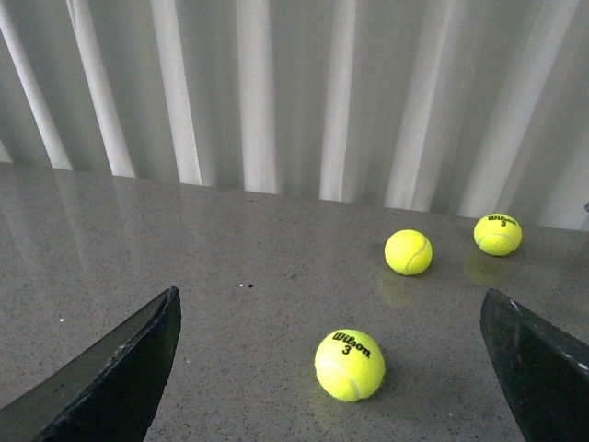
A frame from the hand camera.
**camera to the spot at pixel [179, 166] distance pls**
77.3 cm

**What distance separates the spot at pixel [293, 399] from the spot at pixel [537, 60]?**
58.9 cm

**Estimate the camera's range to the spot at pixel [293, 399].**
36.4 cm

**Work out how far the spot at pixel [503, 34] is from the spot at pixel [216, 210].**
54.6 cm

